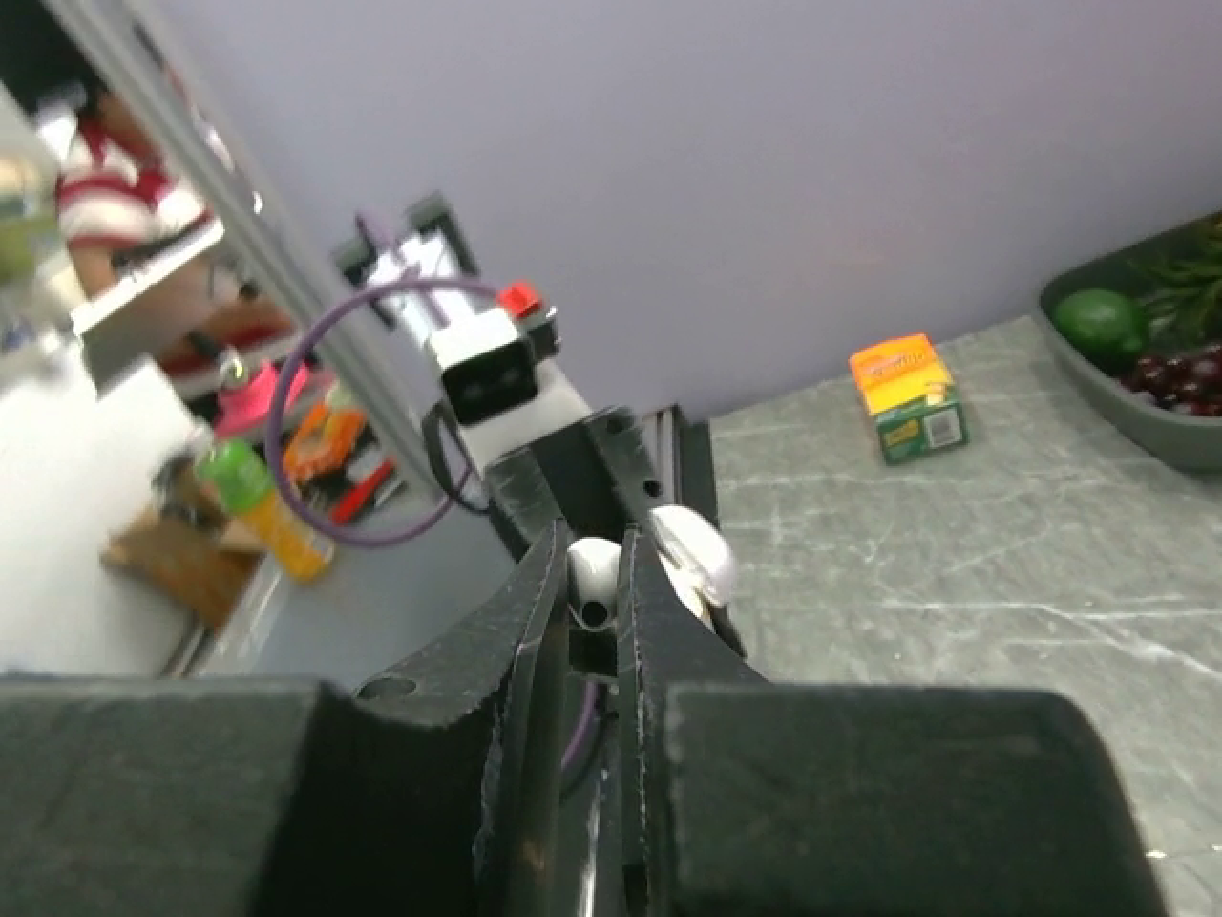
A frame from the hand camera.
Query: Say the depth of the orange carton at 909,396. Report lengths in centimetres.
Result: Looking through the camera, the orange carton at 909,396 is about 64.5 centimetres away.
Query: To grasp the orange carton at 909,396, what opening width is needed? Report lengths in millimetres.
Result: The breadth of the orange carton at 909,396 is about 72 millimetres.
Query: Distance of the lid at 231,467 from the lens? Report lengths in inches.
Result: The lid at 231,467 lies at roughly 32.8 inches from the camera.
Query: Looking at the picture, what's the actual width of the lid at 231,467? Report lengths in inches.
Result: The breadth of the lid at 231,467 is about 3.1 inches.
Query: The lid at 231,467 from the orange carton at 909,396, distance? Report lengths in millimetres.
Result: From the lid at 231,467 to the orange carton at 909,396 it is 713 millimetres.
